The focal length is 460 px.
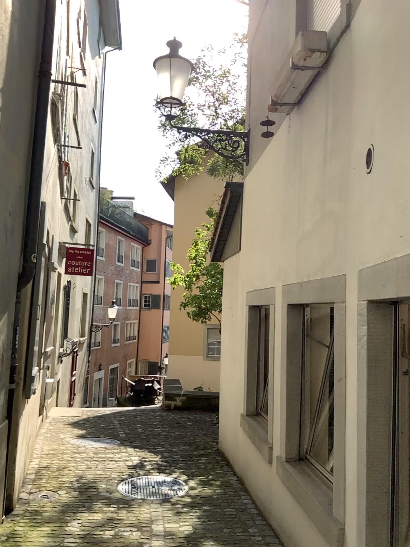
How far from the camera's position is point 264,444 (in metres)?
4.01

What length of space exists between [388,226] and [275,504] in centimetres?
256

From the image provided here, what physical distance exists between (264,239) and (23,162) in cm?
219

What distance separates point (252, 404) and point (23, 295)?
2.67 meters

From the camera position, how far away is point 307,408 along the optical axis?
11.7 feet

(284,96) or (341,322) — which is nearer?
(341,322)

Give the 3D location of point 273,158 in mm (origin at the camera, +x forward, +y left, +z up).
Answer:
(4180, -619, 1043)

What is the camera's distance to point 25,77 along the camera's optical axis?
11.0ft

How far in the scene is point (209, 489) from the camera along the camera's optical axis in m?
4.52

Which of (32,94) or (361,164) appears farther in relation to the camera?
(32,94)

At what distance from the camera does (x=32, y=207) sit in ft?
11.9

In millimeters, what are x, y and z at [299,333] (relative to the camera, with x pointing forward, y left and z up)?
(3646, -745, -491)

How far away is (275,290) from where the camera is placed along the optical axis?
3.82m

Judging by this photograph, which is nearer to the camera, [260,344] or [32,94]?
[32,94]

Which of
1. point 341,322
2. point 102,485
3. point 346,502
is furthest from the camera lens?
point 102,485

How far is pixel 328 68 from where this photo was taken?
2.85 m

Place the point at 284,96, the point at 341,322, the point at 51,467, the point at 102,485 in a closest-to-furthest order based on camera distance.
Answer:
1. the point at 341,322
2. the point at 284,96
3. the point at 102,485
4. the point at 51,467

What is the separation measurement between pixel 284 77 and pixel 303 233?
109cm

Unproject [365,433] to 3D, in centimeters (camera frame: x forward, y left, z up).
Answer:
(205, -72, -73)

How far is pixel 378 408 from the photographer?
2.03 meters

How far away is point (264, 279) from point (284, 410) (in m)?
1.19

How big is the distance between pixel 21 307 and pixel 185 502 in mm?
2273

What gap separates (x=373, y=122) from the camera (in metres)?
2.03
